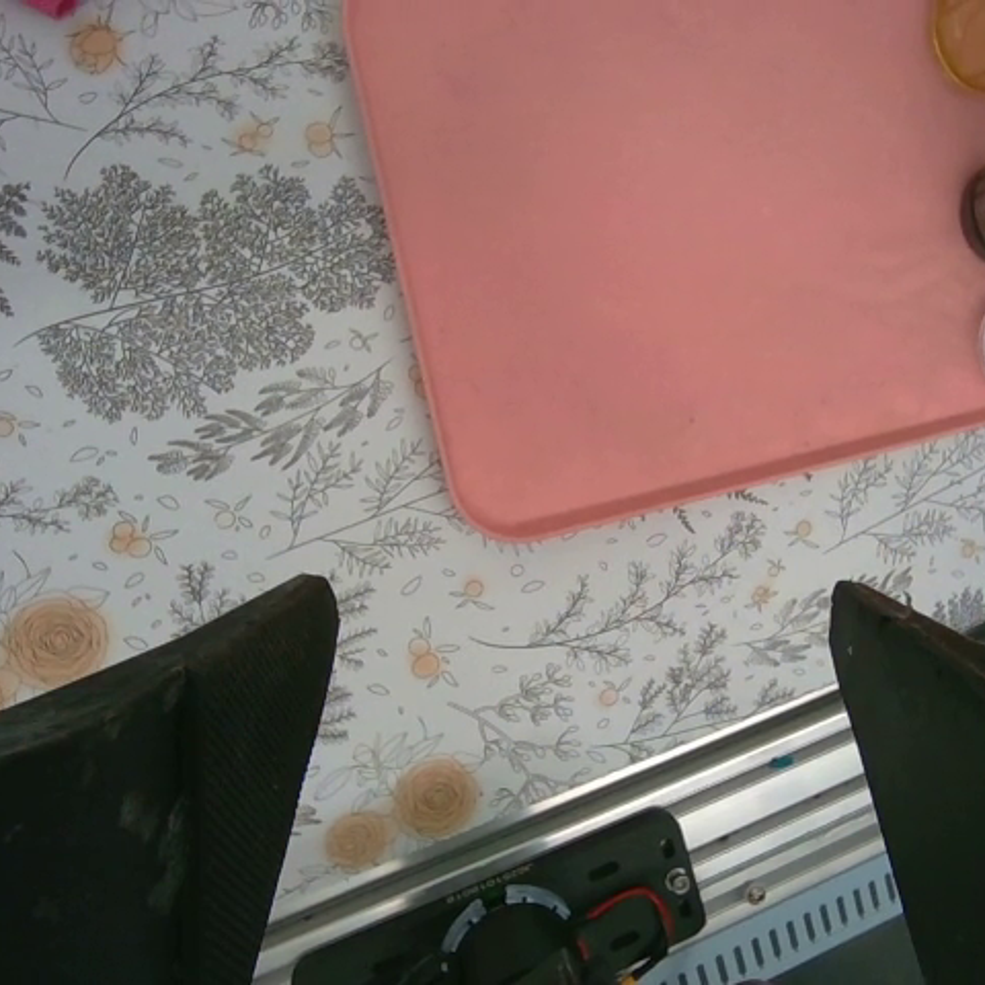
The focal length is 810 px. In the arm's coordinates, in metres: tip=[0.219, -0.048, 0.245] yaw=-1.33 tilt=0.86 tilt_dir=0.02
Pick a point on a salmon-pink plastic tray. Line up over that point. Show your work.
Salmon-pink plastic tray: at (692, 278)
Spot straight below the gripper: (460, 518)
Error right in the picture ≈ 0.117 m
Error up in the picture ≈ 0.119 m
Picture right, in the arm's axes = (cos(yaw), sin(yaw)) = (cos(-1.33), sin(-1.33)) = (0.238, -0.971)
Picture up, in the arm's axes = (-sin(yaw), cos(yaw)) = (0.971, 0.238)
Move = error right · picture right + error up · picture up = 0.117 · (0.238, -0.971) + 0.119 · (0.971, 0.238) = (0.143, -0.085) m
Target = tip + move = (0.219, -0.048) + (0.143, -0.085) = (0.362, -0.133) m
Length of the move = √(0.143² + (-0.085)²) = 0.166 m
Lined up to begin with (within 0.02 m)? 0.166 ≥ 0.02, so no
